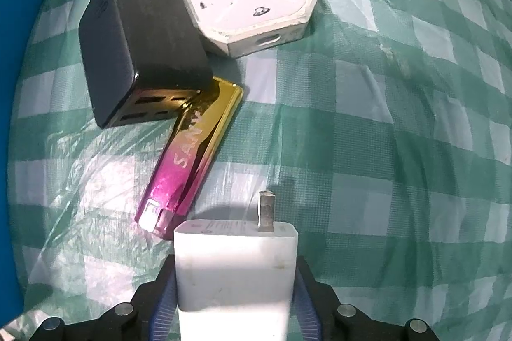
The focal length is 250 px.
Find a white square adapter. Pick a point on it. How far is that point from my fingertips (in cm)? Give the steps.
Where the fingertips would meet: at (236, 267), depth ≈ 12.9 cm
White square adapter: at (234, 268), depth ≈ 9.9 cm
Forward = object depth - fingertip depth = 9.9 - 12.9 = -3.0 cm
Right of the fingertips ≈ -0.1 cm
Down from the fingertips ≈ -0.8 cm
Total distance = sqrt(forward^2 + right^2 + down^2) = sqrt((-3.0)^2 + (-0.1)^2 + (-0.8)^2) = 3.1 cm
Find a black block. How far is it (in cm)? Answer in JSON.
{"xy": [145, 62], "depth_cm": 7.0}
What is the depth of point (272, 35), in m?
0.099
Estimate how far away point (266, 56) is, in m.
0.113
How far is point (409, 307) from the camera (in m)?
0.121
